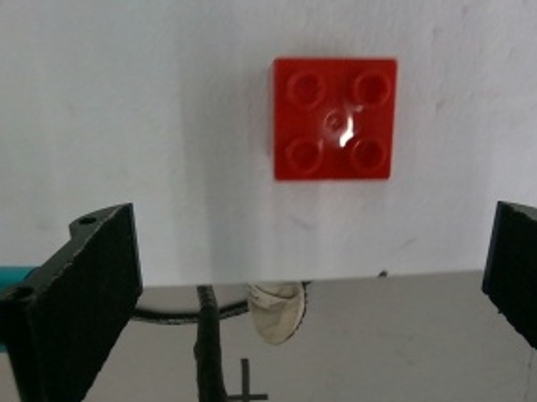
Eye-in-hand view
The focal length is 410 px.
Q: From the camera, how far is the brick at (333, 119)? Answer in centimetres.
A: 11 cm.
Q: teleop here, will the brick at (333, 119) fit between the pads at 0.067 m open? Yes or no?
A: yes
